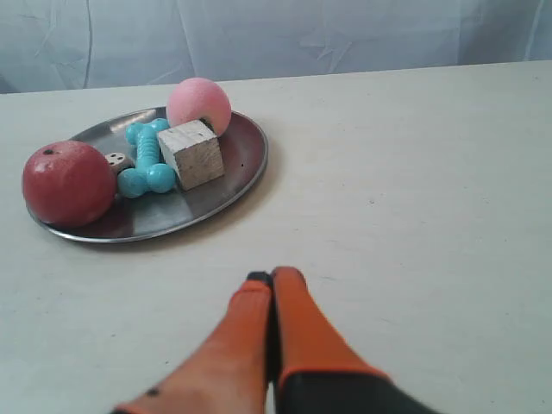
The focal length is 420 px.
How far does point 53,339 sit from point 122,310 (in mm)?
50

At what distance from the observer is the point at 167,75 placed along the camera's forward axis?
82.3cm

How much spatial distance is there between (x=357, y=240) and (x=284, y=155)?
15.6 centimetres

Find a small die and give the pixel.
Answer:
[119,161]

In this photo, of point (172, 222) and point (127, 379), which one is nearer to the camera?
point (127, 379)

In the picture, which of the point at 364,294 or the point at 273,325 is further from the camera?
the point at 364,294

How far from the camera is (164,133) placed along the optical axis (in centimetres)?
45.0

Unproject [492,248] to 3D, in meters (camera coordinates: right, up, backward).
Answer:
(0.176, -0.048, -0.346)

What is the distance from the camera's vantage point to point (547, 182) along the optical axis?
0.407 metres

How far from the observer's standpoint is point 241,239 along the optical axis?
380mm

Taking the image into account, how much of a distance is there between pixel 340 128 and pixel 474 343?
0.304 m

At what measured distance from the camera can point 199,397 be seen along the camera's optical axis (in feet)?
0.202

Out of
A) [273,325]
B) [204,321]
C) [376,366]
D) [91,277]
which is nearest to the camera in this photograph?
[273,325]

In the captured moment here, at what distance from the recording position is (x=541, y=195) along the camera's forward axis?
39.3cm

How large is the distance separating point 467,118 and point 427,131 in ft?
0.192

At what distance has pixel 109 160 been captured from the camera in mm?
452

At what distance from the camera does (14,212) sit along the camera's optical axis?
1.453ft

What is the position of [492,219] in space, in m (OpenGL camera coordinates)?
(0.189, -0.027, -0.373)
